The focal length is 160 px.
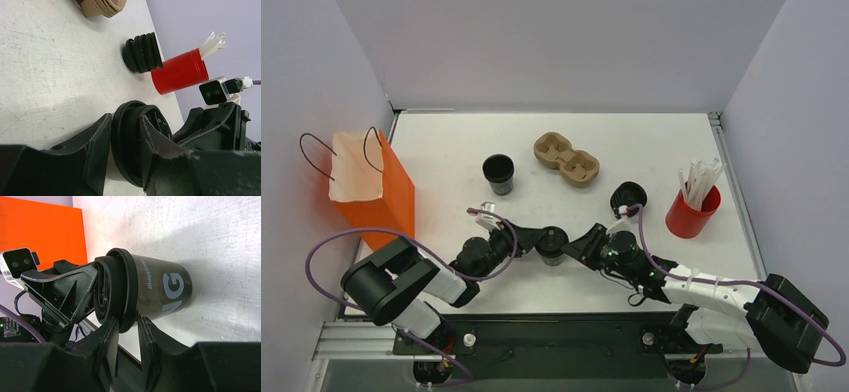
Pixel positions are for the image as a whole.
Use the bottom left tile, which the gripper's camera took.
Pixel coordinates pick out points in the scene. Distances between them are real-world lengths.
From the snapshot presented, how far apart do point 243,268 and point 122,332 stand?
5.03 inches

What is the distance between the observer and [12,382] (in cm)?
2.8

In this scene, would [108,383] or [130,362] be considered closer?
[108,383]

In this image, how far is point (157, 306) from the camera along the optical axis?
6.29 inches

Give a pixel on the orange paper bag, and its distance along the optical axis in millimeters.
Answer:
(40, 232), 478 millimeters

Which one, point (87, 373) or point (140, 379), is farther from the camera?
point (140, 379)

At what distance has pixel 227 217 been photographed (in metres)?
0.156

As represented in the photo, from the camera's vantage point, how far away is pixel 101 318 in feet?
0.547

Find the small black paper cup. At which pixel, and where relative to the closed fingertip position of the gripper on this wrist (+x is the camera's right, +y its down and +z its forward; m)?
(163, 292), offset (0.037, -0.020, 0.011)

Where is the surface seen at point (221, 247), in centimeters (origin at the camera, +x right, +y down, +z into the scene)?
(9.4, -4.7, 16.3)

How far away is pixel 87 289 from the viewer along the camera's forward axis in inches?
7.48

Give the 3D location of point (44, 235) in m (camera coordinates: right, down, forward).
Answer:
(-0.257, -0.177, 0.483)

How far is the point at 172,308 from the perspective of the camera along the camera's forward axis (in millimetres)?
177

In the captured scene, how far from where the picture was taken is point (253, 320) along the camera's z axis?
0.144 meters

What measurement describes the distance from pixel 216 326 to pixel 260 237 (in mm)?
94

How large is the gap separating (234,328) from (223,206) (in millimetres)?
123

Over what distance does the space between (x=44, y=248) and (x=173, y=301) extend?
1.492 feet

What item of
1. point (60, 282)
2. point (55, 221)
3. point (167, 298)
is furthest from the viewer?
point (55, 221)

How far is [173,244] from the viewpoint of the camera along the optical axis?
21.7 centimetres

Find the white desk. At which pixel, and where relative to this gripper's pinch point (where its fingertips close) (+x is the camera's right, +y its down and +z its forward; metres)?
(212, 245), offset (0.092, -0.071, 0.022)
